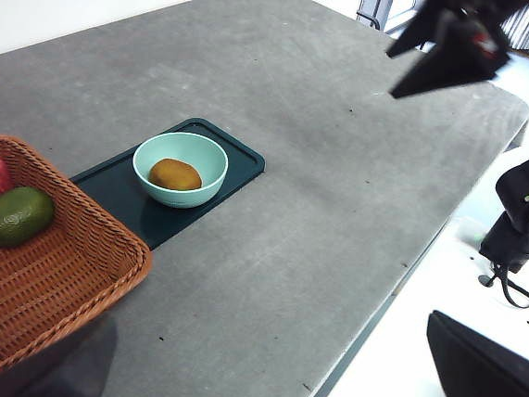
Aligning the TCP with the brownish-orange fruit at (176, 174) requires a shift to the left.
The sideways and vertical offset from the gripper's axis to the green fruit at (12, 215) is 280 millimeters left and 80 millimeters down.
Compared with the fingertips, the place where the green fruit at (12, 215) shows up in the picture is higher.
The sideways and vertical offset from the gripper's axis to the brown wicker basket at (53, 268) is 246 millimeters left and 140 millimeters down.
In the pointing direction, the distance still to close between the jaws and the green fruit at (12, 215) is 321 millimeters.
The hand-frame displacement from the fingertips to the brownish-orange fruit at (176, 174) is 127 millimeters left, 61 millimeters down and 426 millimeters forward.
